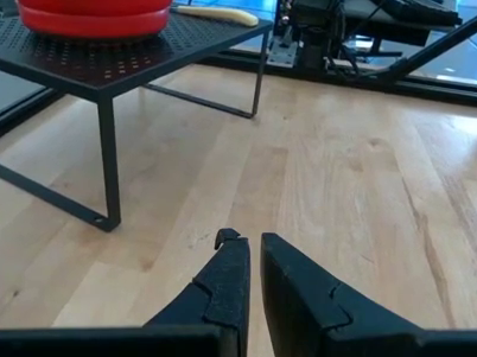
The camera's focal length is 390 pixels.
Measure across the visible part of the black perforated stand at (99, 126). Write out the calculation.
Real size ≈ 16.7 cm
Edge pixels: (97, 44), (103, 229)
Apparent size = √((103 − 97)² + (229 − 44)²) = 185 px
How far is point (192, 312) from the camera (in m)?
0.063
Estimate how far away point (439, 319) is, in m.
0.295
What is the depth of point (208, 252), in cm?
33.7
